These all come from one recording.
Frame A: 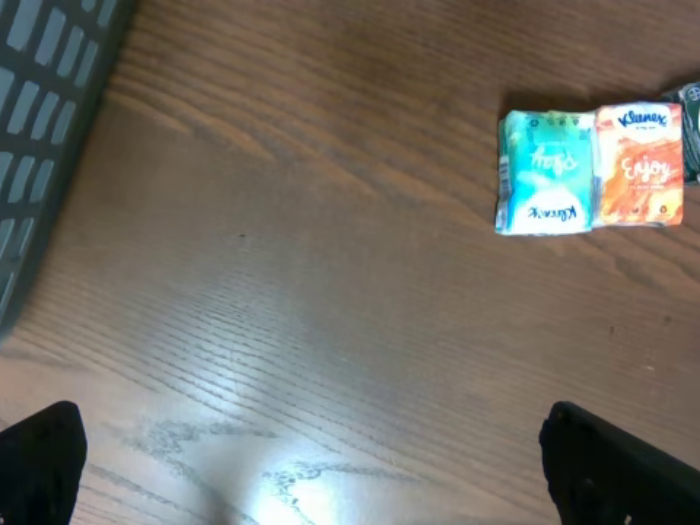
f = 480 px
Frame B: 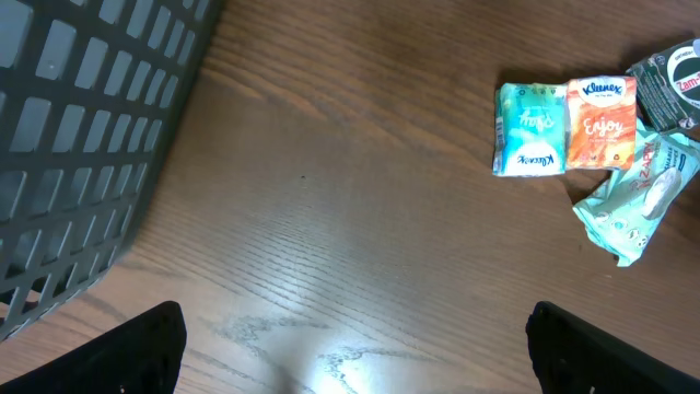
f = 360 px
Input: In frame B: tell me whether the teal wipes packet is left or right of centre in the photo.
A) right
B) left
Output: A) right
